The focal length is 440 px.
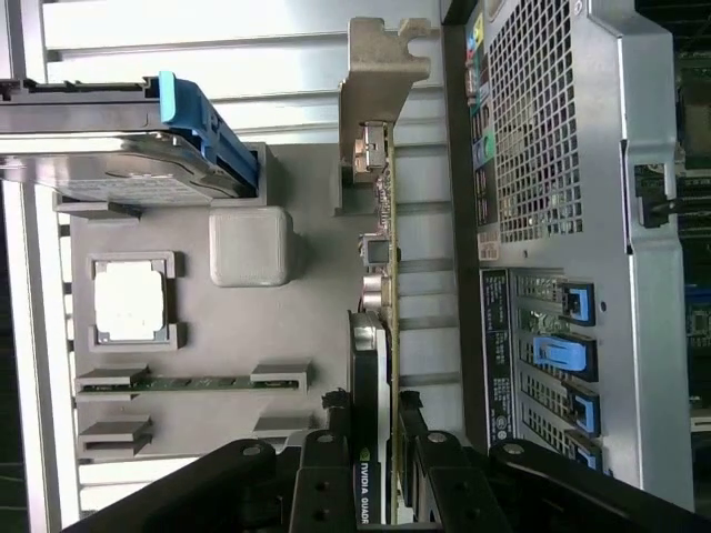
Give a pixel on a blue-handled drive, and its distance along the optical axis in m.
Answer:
[112, 161], 0.164 m

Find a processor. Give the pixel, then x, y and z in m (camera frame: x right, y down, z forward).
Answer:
(129, 302), at (-0.145, 0.020, 0.280)

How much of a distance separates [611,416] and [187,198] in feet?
0.768

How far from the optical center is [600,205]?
149mm

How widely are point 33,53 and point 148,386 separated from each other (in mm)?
242

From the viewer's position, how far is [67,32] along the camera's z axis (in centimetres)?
29.9

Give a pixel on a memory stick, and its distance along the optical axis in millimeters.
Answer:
[188, 383], 283 millimeters

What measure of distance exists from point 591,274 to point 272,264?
11.5cm

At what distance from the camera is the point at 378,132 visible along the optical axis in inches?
5.77

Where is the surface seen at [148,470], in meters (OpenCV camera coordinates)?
(-0.145, 0.140, 0.305)

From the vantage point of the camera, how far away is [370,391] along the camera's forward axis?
0.461 ft

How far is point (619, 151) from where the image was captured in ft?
0.447

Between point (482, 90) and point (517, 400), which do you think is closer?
point (482, 90)

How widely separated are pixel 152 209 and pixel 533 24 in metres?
0.248

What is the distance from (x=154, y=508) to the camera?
7.9 cm

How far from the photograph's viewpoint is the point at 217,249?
15.7 cm

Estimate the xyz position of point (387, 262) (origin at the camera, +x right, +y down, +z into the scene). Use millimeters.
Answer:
(11, -3, 152)

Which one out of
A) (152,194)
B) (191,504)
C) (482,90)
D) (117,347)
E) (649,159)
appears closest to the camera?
(191,504)

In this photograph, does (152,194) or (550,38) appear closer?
(550,38)

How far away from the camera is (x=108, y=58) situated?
0.300 meters
